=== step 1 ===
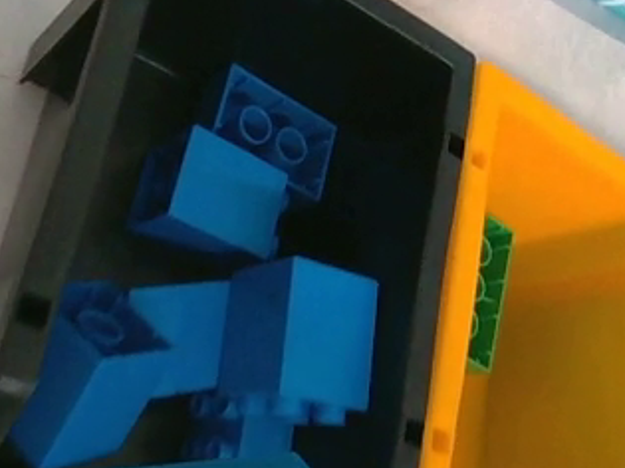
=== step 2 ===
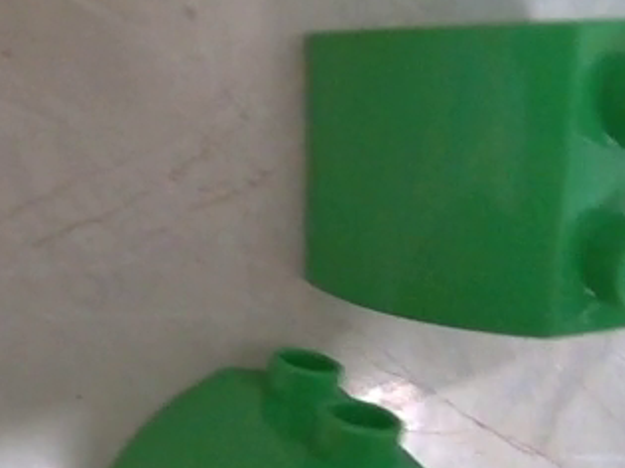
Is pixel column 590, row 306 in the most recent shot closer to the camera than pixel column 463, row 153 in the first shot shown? Yes.
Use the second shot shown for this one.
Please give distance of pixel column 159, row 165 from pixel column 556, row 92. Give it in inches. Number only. 1.7
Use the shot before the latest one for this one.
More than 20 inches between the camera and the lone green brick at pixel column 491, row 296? No.
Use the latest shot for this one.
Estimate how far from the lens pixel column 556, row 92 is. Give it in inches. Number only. 3.1
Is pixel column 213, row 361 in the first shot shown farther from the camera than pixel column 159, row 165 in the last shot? Yes.
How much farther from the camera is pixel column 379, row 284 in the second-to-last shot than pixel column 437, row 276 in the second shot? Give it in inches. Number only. 6.0
